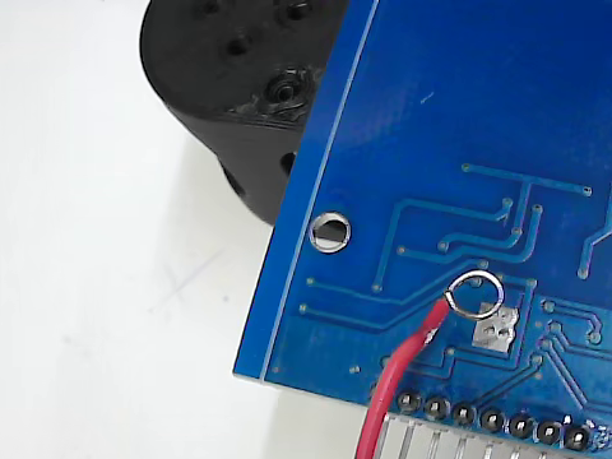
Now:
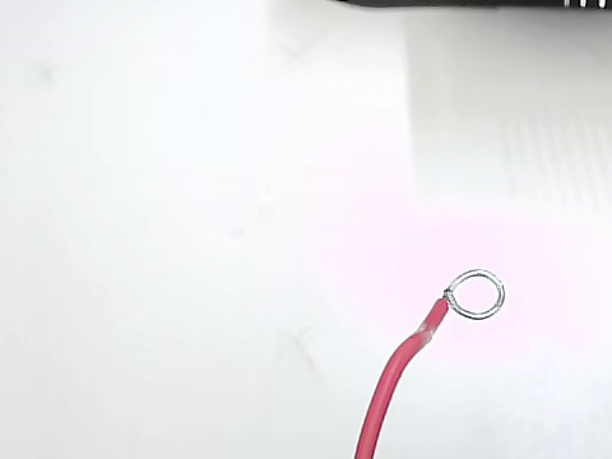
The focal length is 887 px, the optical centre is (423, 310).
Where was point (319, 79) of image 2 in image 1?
[198, 345]
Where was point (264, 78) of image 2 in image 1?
[144, 324]
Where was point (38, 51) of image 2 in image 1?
out of view
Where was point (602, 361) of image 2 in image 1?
out of view
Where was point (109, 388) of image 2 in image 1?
out of view
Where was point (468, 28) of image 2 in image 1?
hidden
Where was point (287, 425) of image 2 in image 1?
out of view
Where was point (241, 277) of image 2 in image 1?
out of view
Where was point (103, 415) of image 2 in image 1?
out of view
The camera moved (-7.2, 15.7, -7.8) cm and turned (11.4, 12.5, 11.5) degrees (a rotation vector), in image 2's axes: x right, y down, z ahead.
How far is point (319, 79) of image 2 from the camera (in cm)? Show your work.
Same point in image 1: (198, 345)
Lens distortion: too large to triangulate
Estimated depth ≈ 30.0 cm
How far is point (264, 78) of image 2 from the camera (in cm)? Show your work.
Same point in image 1: (144, 324)
Lens distortion: too large to triangulate
Estimated depth ≈ 30.1 cm
